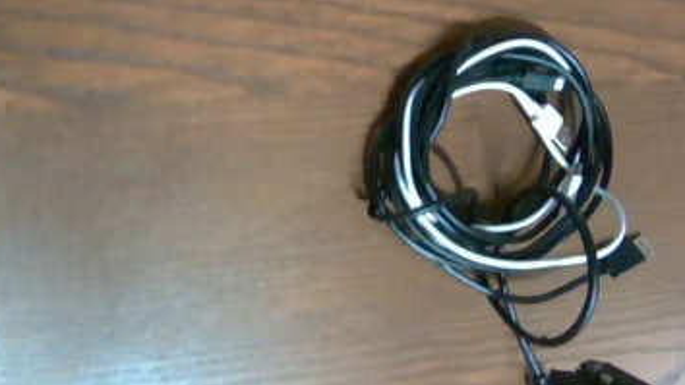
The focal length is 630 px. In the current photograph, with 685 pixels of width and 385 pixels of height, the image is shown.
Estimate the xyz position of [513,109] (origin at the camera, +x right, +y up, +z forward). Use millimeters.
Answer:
(95, 47, 371)

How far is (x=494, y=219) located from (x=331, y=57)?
0.133 m

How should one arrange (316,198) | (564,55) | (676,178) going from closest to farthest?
1. (316,198)
2. (564,55)
3. (676,178)

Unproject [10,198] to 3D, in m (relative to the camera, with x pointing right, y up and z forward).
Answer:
(-0.145, -0.003, 0.258)

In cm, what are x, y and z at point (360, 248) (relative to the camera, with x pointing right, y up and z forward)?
(0.8, -2.9, 33.5)

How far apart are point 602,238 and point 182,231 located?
0.853ft

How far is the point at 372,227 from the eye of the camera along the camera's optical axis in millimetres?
337

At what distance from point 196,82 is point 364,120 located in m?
0.091

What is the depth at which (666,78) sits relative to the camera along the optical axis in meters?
0.422

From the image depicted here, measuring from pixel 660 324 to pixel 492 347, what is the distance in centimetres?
13.2

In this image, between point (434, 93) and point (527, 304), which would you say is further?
point (527, 304)

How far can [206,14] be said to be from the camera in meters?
0.290

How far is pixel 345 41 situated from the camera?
12.70 inches

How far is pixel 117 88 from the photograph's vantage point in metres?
0.275

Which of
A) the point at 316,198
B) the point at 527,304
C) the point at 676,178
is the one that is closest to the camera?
the point at 316,198

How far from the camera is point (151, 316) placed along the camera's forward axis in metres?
0.289

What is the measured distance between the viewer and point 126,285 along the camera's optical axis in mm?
283

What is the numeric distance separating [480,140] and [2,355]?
0.267 metres

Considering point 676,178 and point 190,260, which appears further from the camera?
point 676,178

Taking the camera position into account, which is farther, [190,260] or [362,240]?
[362,240]

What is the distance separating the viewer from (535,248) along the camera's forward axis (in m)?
0.351

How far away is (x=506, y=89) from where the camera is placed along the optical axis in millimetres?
348

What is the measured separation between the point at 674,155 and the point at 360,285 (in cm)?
23.2
